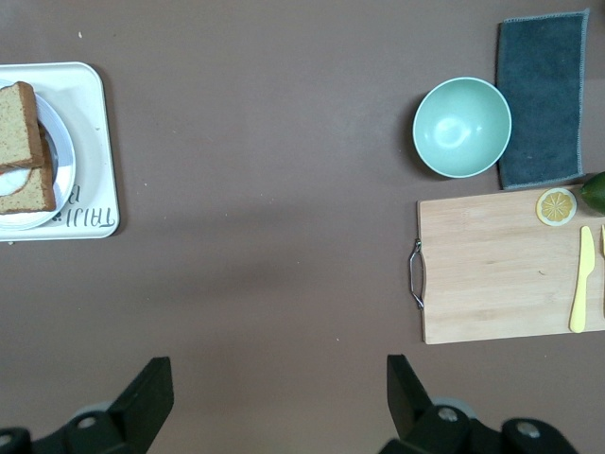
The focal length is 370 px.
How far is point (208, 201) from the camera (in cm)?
57.5
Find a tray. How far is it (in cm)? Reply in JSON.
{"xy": [70, 85], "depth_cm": 54.8}
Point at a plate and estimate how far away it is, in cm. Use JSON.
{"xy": [58, 134], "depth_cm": 55.9}
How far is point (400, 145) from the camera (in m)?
0.55
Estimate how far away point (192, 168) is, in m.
0.57
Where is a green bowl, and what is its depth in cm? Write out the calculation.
Location: (463, 123)
Endpoints: (462, 78), (462, 177)
Span in pixels = 177 − 78 = 99 px
True span ≈ 13.3 cm
Distance from the camera = focal length × true span / span in pixels = 370 × 13.3 / 99 = 49.7 cm
